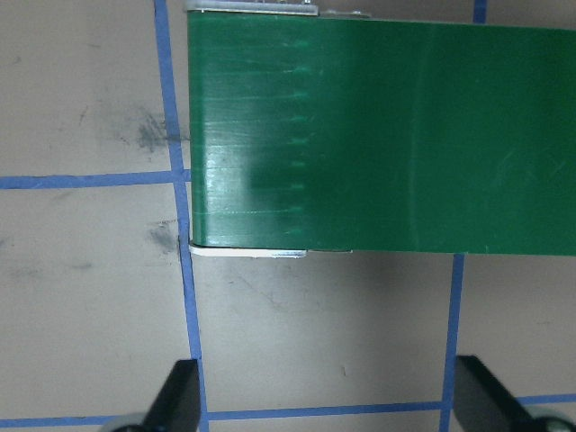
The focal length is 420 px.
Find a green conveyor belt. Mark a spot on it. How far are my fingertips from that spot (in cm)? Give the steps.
Where the fingertips would meet: pixel (322, 366), depth ≈ 16.0 cm
Green conveyor belt: pixel (346, 134), depth ≈ 27.4 cm
Ahead = object depth - fingertip depth = 27.4 - 16.0 = 11.4 cm
Right of the fingertips ≈ 2.4 cm
Down from the fingertips ≈ -11.2 cm
Total distance = sqrt(ahead^2 + right^2 + down^2) = sqrt(11.4^2 + 2.4^2 + (-11.2)^2) = 16.2 cm
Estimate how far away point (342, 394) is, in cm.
40.7
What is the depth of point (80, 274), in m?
0.37
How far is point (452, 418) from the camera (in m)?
0.42
